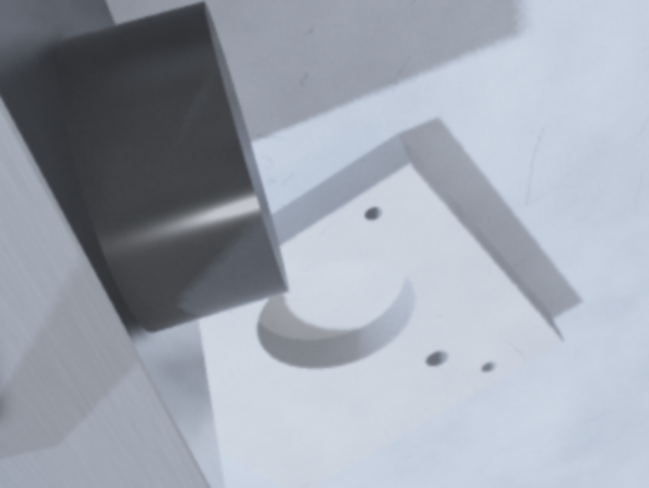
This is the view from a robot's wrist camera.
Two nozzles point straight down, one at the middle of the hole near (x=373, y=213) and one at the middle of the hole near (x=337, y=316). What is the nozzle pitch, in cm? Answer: 4
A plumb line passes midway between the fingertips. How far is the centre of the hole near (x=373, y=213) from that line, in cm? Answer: 6
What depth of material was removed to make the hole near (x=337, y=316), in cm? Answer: 1
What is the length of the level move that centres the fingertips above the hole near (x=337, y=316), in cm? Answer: 9
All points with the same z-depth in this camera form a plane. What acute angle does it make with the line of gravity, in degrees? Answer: 43
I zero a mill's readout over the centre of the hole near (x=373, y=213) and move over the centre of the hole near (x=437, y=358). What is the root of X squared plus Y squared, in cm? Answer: 8
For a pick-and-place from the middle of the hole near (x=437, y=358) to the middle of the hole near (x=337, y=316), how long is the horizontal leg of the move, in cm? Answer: 5
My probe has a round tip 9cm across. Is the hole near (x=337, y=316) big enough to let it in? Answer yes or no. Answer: No.
